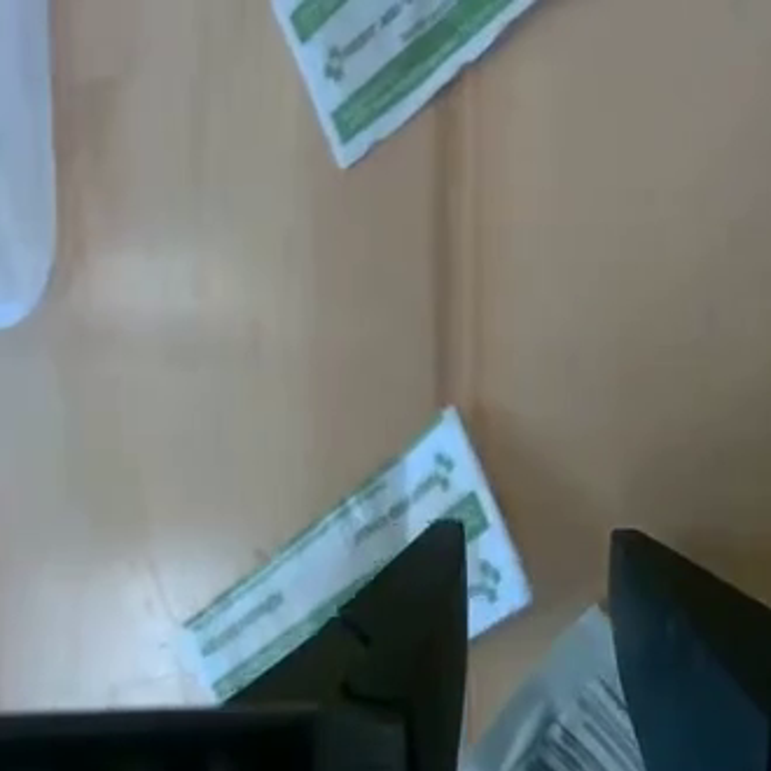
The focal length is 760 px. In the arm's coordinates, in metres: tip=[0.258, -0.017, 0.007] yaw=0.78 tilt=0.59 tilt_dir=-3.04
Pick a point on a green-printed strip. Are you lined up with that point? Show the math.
Green-printed strip: pixel (438, 43)
Where the gripper would land: (580, 546)
Gap right in the image ≈ -0.025 m
Gap up in the image ≈ 0.086 m
Image right, in the arm's axes = (cos(yaw), sin(yaw)) = (cos(0.78), sin(0.78)) = (0.711, 0.703)
Image up, in the arm's axes = (-sin(yaw), cos(yaw)) = (-0.703, 0.711)
Move = gap right × image right + gap up × image up = -0.025 × (0.711, 0.703) + 0.086 × (-0.703, 0.711) = (-0.078, 0.044) m
Goal = tip + move = (0.258, -0.017) + (-0.078, 0.044) = (0.180, 0.027) m
Length of the move = √((-0.078)² + 0.044²) = 0.090 m
Lined up (within 0.02 m)? 0.090 ≥ 0.02, so no
